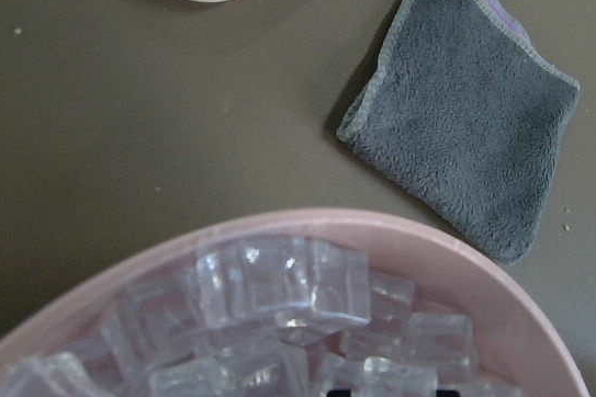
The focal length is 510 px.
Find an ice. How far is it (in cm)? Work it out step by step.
Position in the image: (390, 292)
Opposite edges: (365, 357), (391, 275)
Size in the image = √((391 - 365)² + (357 - 275)²) = 86 px
Actual size ≈ 2.9 cm
Distance from the camera = focal length · actual size / size in the image = 510 · 2.9 / 86 = 17.2 cm
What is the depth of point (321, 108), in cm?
23.6
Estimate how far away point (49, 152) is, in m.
0.182
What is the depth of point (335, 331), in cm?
17.3
